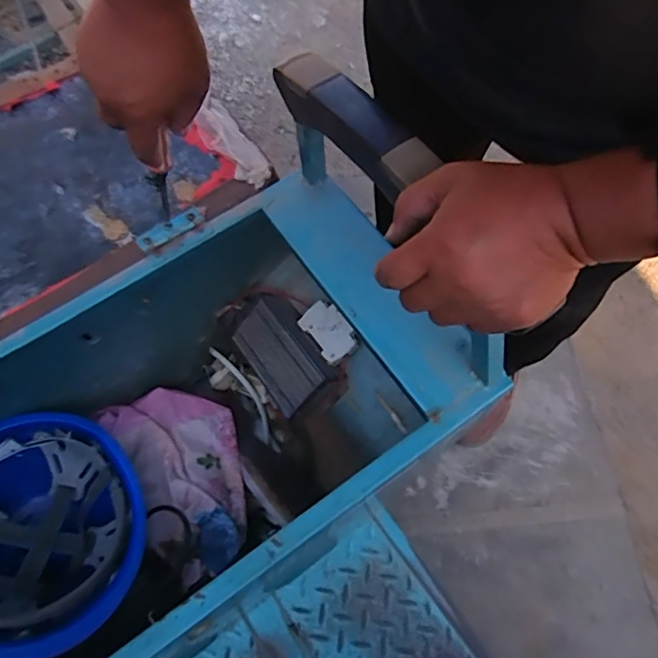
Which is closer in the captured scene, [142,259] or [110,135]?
[142,259]

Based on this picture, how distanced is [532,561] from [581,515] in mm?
125

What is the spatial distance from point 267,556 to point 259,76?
1.443 metres

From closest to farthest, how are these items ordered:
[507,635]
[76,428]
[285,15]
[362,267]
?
[362,267] < [76,428] < [507,635] < [285,15]

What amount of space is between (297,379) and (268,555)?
0.835ft

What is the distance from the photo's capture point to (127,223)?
22.79 inches

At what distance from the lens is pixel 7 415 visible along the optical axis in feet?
2.032

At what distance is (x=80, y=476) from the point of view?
66.4 cm

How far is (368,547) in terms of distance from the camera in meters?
0.761

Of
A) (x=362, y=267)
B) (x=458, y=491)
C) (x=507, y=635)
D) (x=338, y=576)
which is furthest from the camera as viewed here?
(x=458, y=491)

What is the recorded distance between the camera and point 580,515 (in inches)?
38.38

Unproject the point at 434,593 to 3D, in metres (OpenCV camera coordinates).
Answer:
(0.145, 0.366, 0.738)

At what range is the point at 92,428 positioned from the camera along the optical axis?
63.9 cm

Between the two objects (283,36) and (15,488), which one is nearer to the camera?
(15,488)

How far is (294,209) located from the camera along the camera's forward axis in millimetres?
582

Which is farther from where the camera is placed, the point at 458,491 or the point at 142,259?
the point at 458,491

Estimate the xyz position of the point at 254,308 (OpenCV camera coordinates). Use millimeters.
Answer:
(-97, -26, 697)

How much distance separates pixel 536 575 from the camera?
0.942 m

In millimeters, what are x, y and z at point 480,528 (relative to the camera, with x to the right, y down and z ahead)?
(280, 368, 986)

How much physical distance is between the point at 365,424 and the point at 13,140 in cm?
55.0

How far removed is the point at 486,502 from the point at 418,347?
62.0 centimetres

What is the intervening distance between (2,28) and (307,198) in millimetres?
1064

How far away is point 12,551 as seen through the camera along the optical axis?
2.026 feet
